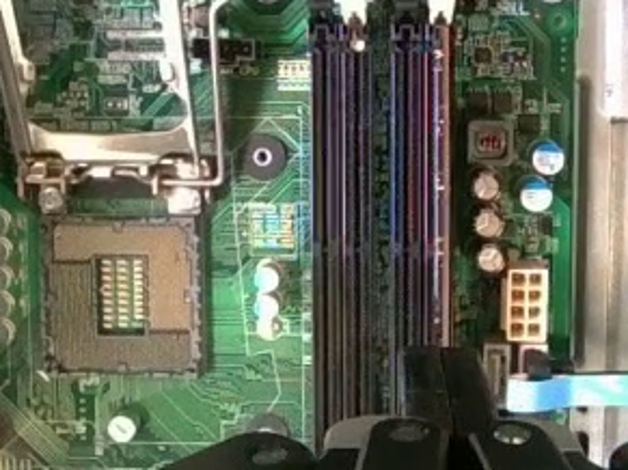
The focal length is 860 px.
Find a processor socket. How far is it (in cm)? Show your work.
Location: (124, 294)
Edges: (48, 295), (199, 295)
Size in pixels = 199 − 48 = 151 px
Physical size ≈ 4.0 cm
Depth = focal length × physical size / size in pixels = 860 × 4.0 / 151 = 22.8 cm
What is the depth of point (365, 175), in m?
0.217
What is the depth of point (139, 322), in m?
0.226
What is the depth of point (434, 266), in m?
0.215
